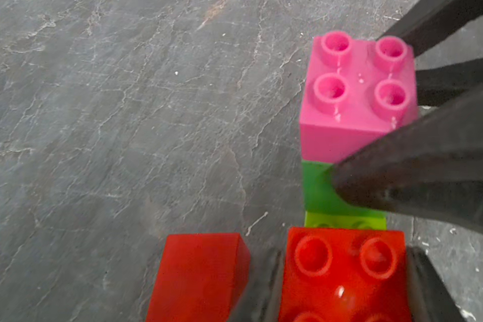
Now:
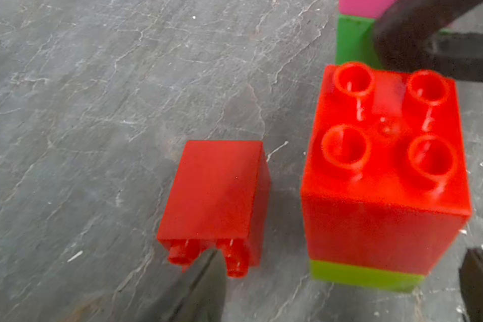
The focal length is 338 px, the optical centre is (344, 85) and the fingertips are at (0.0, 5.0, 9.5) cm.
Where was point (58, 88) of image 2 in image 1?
[43, 159]
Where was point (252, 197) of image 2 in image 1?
[230, 297]
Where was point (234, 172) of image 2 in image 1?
[213, 271]
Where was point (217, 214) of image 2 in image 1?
[196, 319]
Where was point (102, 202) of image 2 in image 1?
[89, 285]
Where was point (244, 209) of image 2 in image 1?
[222, 311]
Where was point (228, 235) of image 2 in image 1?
out of view
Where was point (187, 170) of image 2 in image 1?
[169, 271]
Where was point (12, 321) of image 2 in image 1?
out of view
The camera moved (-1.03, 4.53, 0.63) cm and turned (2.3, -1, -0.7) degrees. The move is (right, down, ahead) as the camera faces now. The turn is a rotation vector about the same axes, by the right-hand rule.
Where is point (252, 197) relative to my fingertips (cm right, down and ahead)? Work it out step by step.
In image 1: (230, 297)
Lens distortion: small
With the camera's turn undone = (230, 297) rotated by (-2.3, 1, 0.7) degrees = (231, 314)
Shift in y = 314 − 197 = 117 px
Pixels from centre = 314 − 85 = 229 px
Depth = (focal length × move down − pixels from centre × move ahead) / shift = (338 × 4.53 − 229 × 0.63) / 117 = (1531.14 − 144.27) / 117 = 1386.87 / 117 = 11.9 cm
Right of the camera ≈ -3.2 cm
Down from the camera ≈ 3.7 cm
From the fingertips = (right, down, depth) − fingertips = (-3.2, 3.7, 11.9) − (0.0, 5.0, 9.5) = (-3.2, -1.3, 2.4) cm
Between the fingers? no
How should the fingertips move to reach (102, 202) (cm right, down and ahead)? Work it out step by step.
In image 1: (89, 285)
Lens distortion: small
With the camera's turn undone = (89, 285) rotated by (-2.3, 1, 0.7) degrees = (89, 298)
Shift in y = 298 − 202 = 96 px
Pixels from centre = 298 − 85 = 213 px
Depth = (focal length × move down − pixels from centre × move ahead) / shift = (338 × 4.53 − 213 × 0.63) / 96 = (1531.14 − 134.19) / 96 = 1396.95 / 96 = 14.6 cm
Right of the camera ≈ -10.5 cm
Down from the camera ≈ 4.7 cm
From the fingertips = (right, down, depth) − fingertips = (-10.5, 4.7, 14.6) − (0.0, 5.0, 9.5) = (-10.5, -0.3, 5.1) cm
Between the fingers? no
